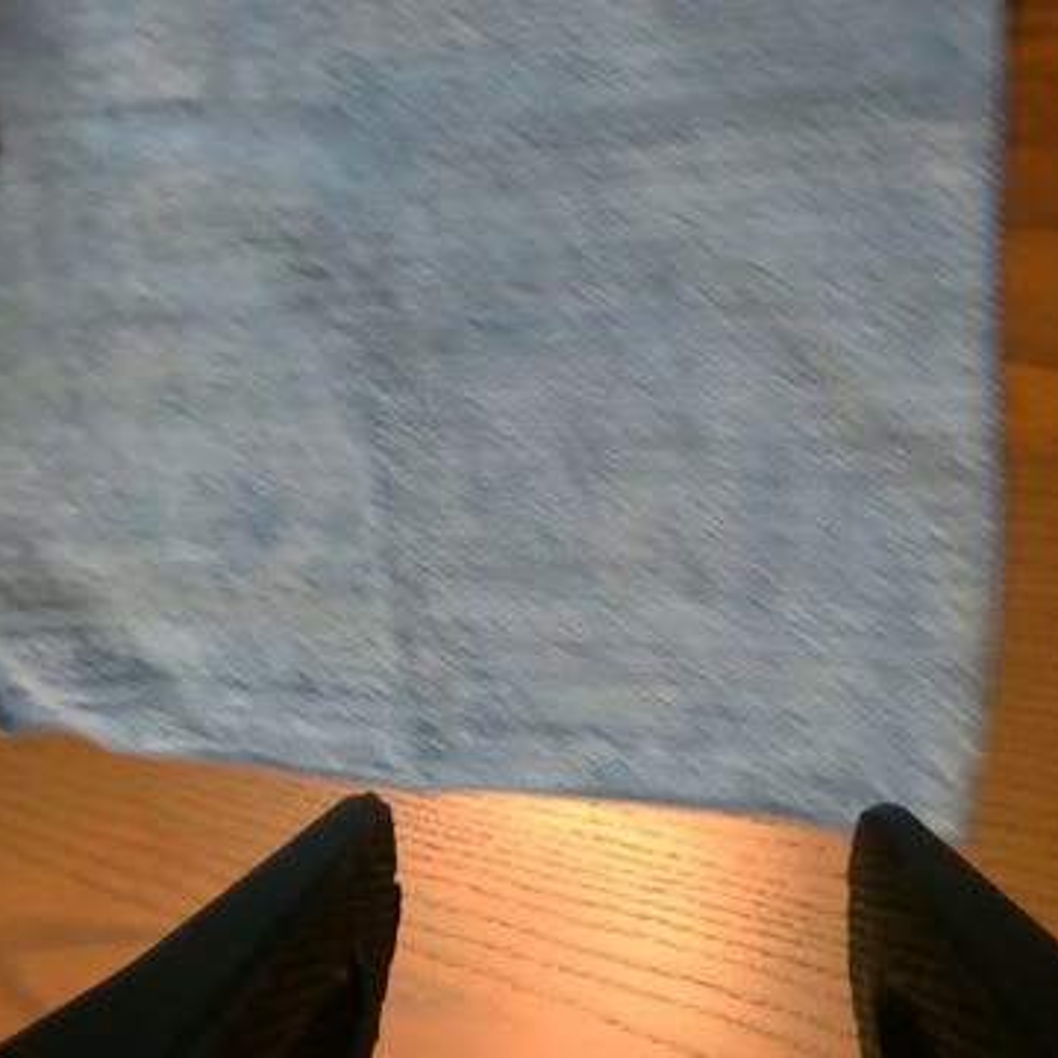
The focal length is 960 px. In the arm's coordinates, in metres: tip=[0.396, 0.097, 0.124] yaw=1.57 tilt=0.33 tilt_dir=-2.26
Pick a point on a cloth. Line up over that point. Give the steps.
Cloth: at (448, 327)
Spot straight below the gripper: (769, 555)
Offset right in the picture ≈ -0.079 m
Offset up in the picture ≈ 0.050 m
Picture right, in the arm's axes = (cos(yaw), sin(yaw)) = (cos(1.57), sin(1.57)) = (0.001, 1.000)
Picture up, in the arm's axes = (-sin(yaw), cos(yaw)) = (-1.000, 0.001)
Move = offset right * picture right + offset up * picture up = -0.079 * (0.001, 1.000) + 0.050 * (-1.000, 0.001) = (-0.050, -0.079) m
Target = tip + move = (0.396, 0.097) + (-0.050, -0.079) = (0.346, 0.018) m
Length of the move = sqrt((-0.050)^2 + (-0.079)^2) = 0.093 m
Lined up already (within 0.02 m)? 0.093 >= 0.02, so no
